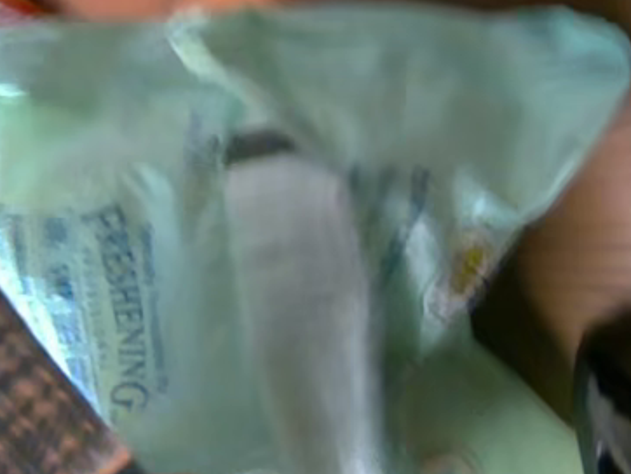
> What distance lies between the mint-green packet and the tips of the gripper? Report lengths in inches. Digits only.
2.1
